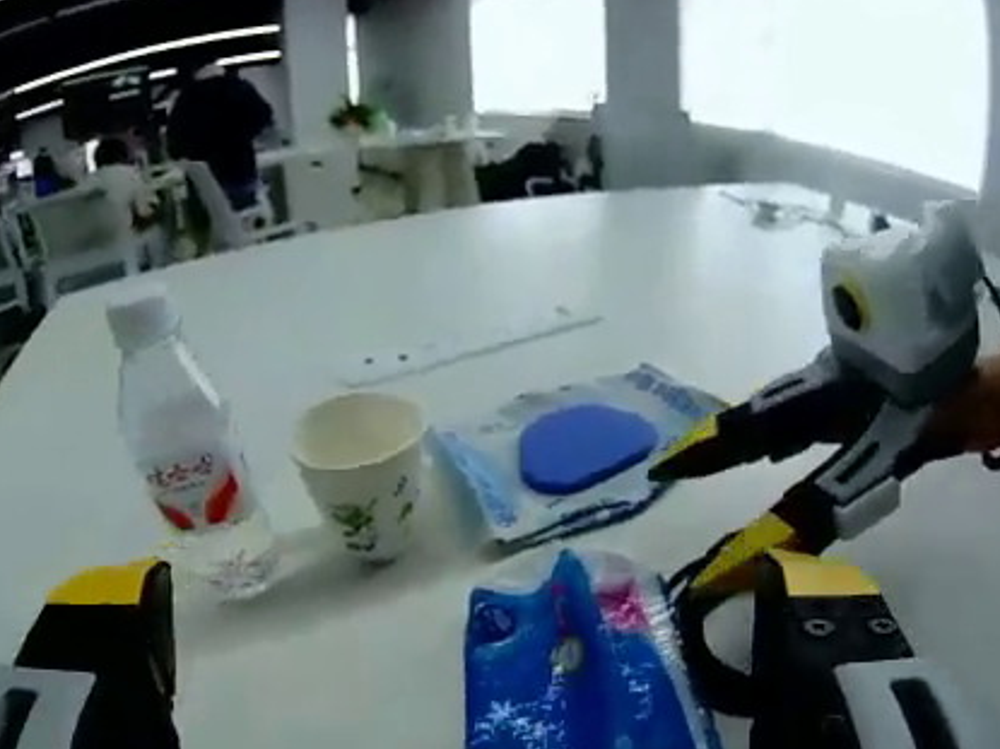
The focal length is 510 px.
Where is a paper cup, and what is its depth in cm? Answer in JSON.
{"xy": [367, 490], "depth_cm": 24.2}
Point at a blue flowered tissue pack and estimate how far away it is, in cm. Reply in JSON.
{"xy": [593, 733], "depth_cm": 15.8}
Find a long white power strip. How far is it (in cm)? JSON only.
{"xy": [459, 345], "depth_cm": 51.3}
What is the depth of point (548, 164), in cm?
254.7
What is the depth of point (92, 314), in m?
0.67
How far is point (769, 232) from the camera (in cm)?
89.6
